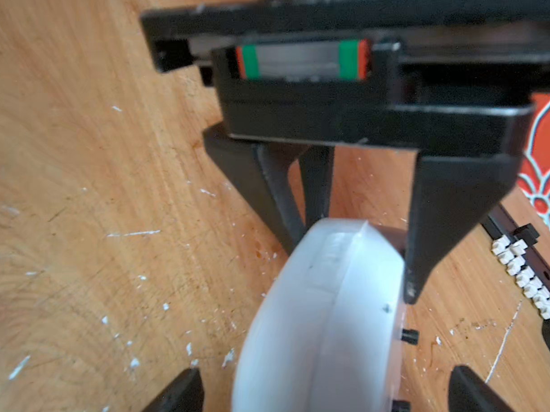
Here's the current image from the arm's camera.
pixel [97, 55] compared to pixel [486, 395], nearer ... pixel [486, 395]
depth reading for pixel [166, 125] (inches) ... 7.8
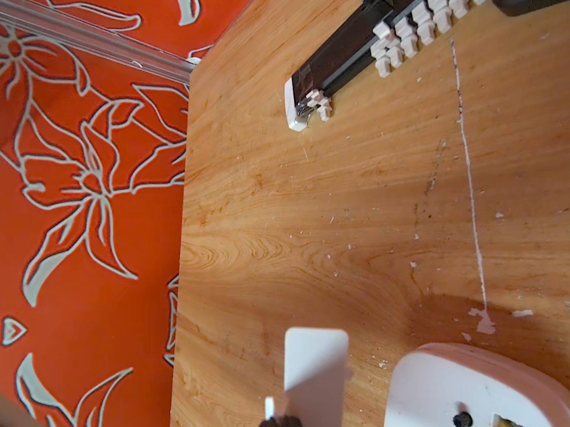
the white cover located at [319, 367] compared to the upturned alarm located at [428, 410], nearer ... white cover
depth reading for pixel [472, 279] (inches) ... 8.4
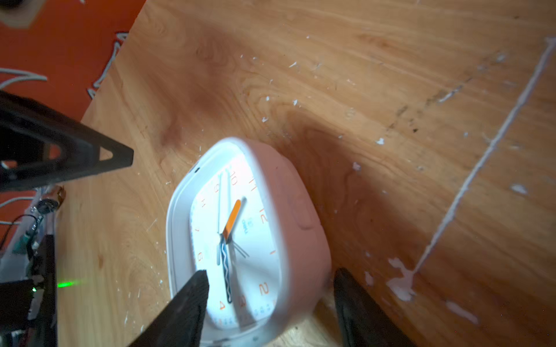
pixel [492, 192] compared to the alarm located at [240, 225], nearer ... pixel [492, 192]
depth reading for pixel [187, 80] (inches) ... 9.4
